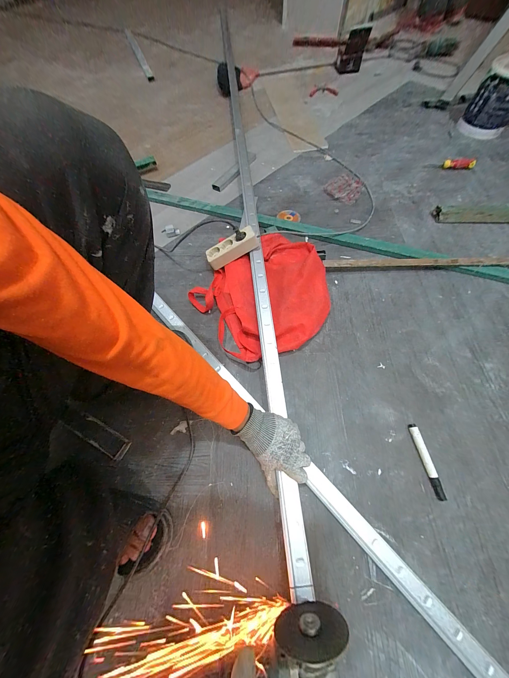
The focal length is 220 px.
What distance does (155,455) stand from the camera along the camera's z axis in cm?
50.4

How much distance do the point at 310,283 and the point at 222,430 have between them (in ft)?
1.388

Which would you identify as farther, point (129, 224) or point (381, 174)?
point (381, 174)

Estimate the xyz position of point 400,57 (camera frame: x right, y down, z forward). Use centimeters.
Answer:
(82.2, -158.5, 126.4)

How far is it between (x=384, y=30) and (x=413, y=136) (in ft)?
2.442

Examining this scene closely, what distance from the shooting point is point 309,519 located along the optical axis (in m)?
0.446

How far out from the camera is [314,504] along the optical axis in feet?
1.486

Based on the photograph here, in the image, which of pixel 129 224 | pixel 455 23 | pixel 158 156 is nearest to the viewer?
pixel 129 224

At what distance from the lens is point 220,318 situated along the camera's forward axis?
638 mm

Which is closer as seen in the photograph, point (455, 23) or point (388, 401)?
point (388, 401)

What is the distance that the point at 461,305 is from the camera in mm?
638

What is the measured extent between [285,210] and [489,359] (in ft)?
2.468

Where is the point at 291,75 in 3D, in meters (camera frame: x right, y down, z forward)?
(0.231, -1.661, 1.415)

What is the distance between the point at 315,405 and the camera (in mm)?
537

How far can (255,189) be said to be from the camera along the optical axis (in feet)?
2.994

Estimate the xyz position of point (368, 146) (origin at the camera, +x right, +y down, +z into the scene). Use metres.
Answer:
(0.484, -0.820, 0.956)

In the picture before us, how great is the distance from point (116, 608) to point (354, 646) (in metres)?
0.410

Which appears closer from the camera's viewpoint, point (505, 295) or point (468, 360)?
point (468, 360)

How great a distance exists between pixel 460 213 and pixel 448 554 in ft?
3.139

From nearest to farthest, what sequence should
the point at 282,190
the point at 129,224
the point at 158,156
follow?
the point at 129,224 → the point at 282,190 → the point at 158,156

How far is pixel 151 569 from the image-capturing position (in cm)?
39.9

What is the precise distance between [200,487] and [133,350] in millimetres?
376

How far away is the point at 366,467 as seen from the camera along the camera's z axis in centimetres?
48.1
